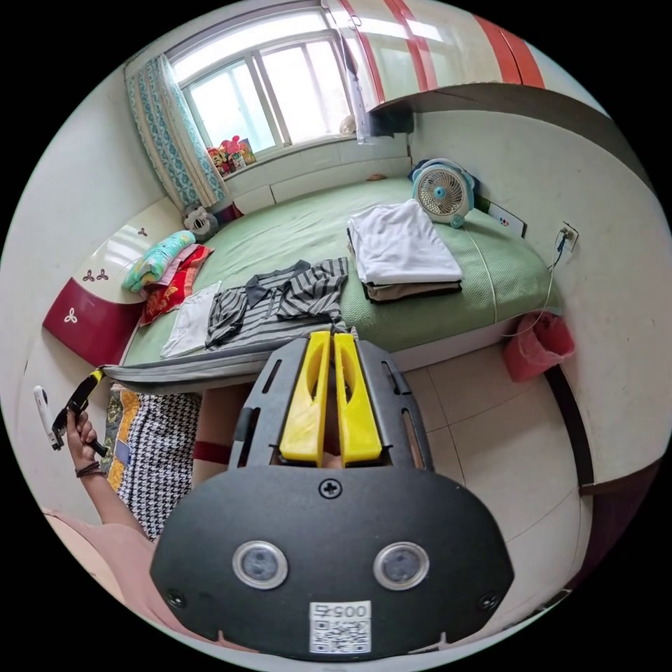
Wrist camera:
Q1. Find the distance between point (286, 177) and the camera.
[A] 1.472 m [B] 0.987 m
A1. [A]

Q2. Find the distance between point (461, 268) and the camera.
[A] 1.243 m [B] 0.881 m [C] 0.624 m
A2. [C]

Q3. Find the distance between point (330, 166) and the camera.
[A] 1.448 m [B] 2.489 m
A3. [A]

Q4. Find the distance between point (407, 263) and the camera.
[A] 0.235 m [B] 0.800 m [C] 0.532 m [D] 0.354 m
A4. [C]

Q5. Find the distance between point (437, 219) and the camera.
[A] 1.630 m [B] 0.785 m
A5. [B]

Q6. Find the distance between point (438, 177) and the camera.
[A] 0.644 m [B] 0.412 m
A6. [A]

